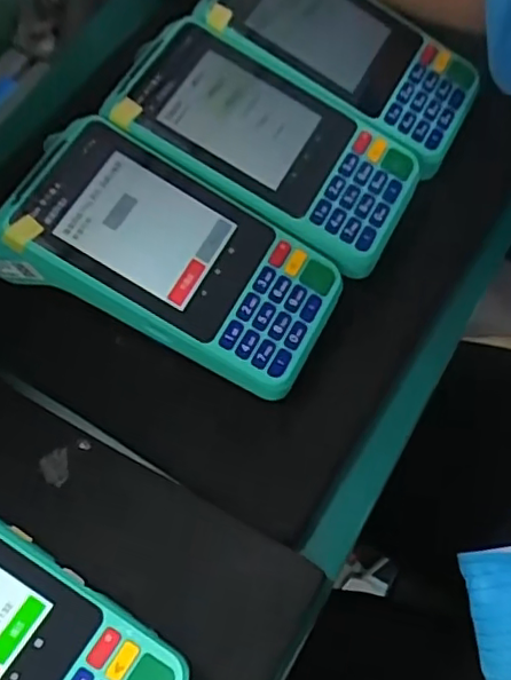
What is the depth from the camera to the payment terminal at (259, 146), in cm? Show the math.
Edge pixels: (138, 58), (395, 227)
True size parallel to the image plane ~ 15.6 cm
Apparent size = sqrt((395 - 138)**2 + (227 - 58)**2) = 308 px
Focal length ~ 650 px
Depth = focal length * true size / apparent size = 650 * 15.6 / 308 = 32.9 cm
